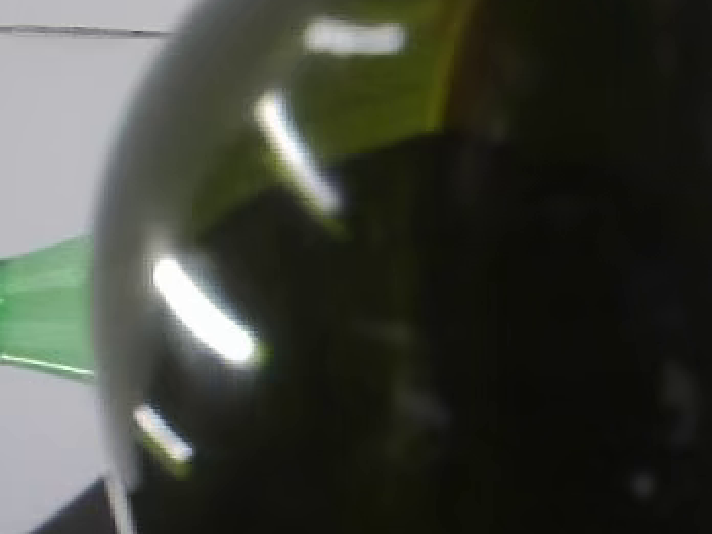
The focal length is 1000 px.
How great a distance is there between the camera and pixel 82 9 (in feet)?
1.427

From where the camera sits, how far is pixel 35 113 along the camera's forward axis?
451 mm

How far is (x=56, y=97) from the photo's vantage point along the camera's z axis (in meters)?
0.449

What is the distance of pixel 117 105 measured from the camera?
1.485 feet

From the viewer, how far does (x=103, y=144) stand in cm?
45.9

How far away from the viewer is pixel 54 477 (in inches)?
20.99

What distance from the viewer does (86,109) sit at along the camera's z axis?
1.483 ft

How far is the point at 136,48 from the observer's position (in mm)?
444
